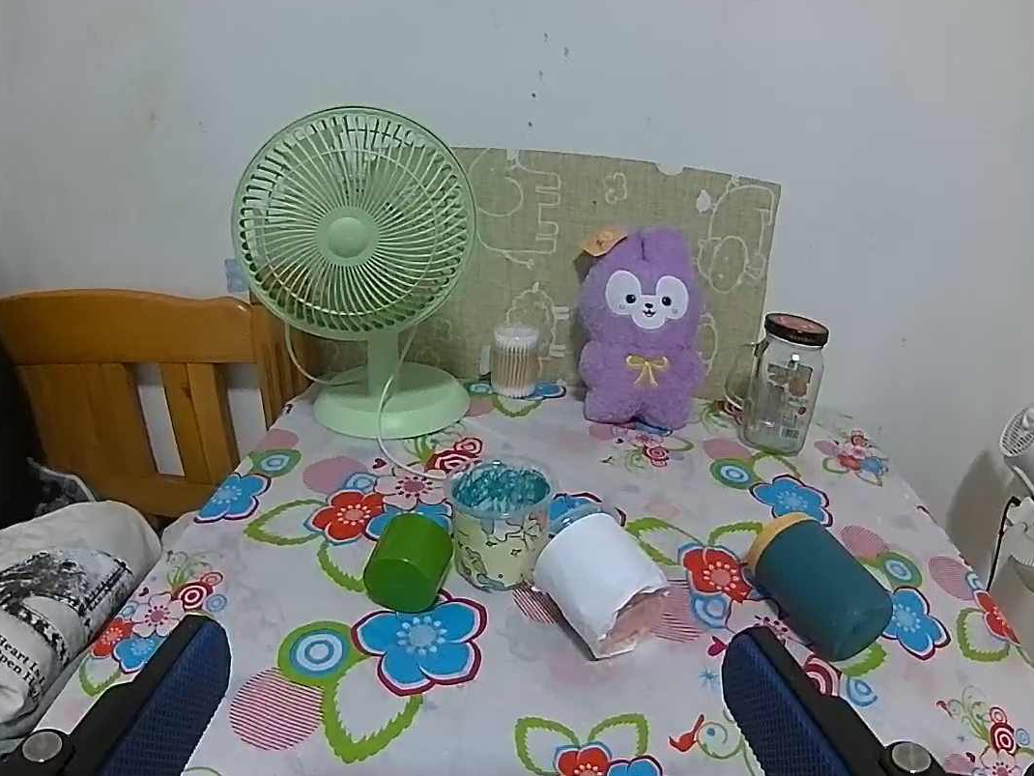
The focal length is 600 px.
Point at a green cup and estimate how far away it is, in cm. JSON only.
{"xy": [405, 560], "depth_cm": 37.0}
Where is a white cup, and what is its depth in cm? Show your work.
Location: (598, 585)
Edges: (565, 618), (643, 552)
Span in pixels = sqrt((643 - 565)**2 + (618 - 552)**2) = 102 px
True span ~ 6.2 cm
Depth = focal length * true span / span in pixels = 600 * 6.2 / 102 = 36.5 cm
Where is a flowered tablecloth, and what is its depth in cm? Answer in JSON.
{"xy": [426, 754], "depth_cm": 29.4}
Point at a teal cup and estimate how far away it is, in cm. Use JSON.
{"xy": [818, 587], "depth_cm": 34.5}
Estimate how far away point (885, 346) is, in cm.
65.9
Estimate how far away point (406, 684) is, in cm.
33.8
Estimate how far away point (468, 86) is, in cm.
58.7
